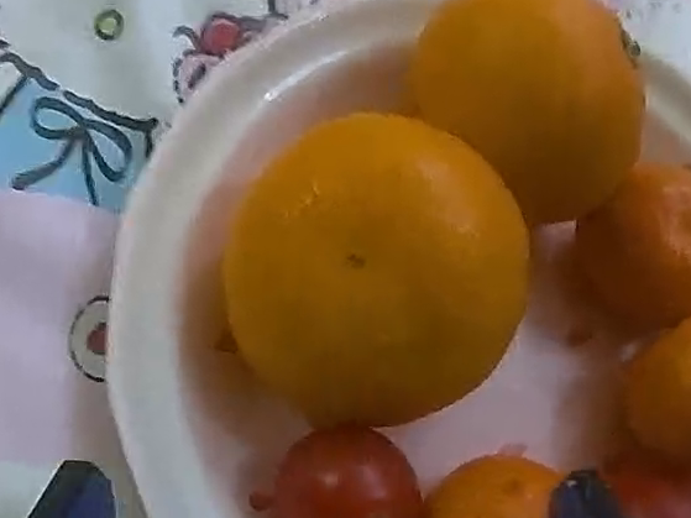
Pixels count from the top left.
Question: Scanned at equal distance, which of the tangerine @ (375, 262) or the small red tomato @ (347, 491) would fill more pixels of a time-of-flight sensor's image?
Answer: The tangerine

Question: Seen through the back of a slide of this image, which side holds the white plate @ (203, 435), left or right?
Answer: Right

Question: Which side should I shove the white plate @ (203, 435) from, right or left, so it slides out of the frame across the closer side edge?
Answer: Right

